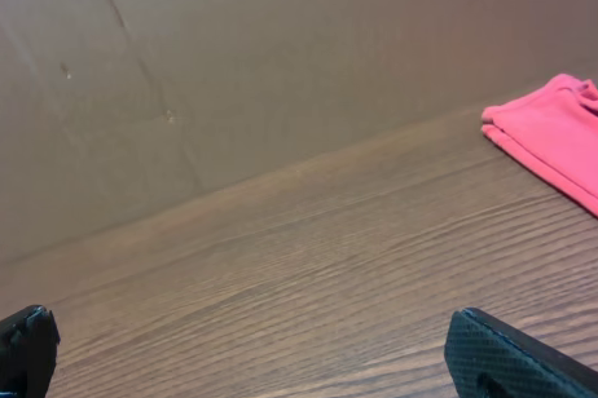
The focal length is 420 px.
The cloth at <586, 142> sits 0.44 m from the gripper's fingertips.
